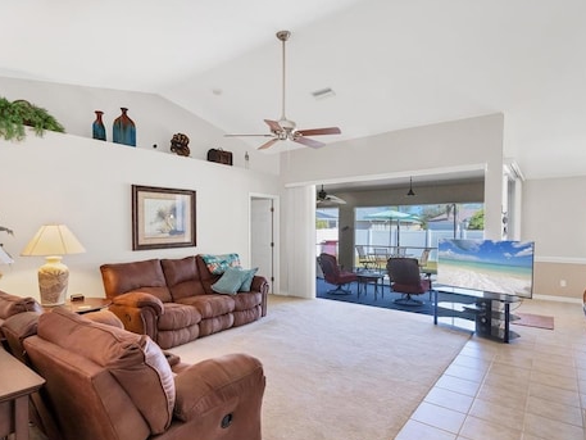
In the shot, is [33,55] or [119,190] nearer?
[33,55]

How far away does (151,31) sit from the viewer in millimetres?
3098

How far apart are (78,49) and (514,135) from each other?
5438mm

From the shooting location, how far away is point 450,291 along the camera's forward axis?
4701 mm

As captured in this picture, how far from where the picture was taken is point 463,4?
2987 mm

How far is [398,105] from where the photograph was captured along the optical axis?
4.77 m

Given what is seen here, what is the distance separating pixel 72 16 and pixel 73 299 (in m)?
2.65

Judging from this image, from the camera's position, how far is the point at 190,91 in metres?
4.99

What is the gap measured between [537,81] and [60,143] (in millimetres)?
5186

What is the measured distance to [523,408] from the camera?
2.71 meters

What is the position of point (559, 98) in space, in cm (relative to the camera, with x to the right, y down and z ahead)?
(290, -133, 395)

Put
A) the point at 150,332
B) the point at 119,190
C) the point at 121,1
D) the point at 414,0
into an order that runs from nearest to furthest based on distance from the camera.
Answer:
the point at 121,1
the point at 414,0
the point at 150,332
the point at 119,190

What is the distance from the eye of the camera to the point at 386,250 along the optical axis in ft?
31.6

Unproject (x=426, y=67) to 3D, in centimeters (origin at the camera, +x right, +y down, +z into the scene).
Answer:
(146, -169, 392)

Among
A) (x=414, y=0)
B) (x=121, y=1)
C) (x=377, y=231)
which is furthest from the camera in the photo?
(x=377, y=231)

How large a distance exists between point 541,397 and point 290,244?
14.7 ft

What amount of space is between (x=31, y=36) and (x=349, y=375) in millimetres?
4081

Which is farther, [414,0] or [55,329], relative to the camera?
[414,0]

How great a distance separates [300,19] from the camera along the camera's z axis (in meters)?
3.30

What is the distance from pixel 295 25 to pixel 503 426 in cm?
373

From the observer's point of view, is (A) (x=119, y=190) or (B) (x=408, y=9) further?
(A) (x=119, y=190)

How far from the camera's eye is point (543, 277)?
6.64 metres

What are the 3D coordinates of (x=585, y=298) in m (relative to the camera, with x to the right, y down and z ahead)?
(2.79, 0.75, 3.49)
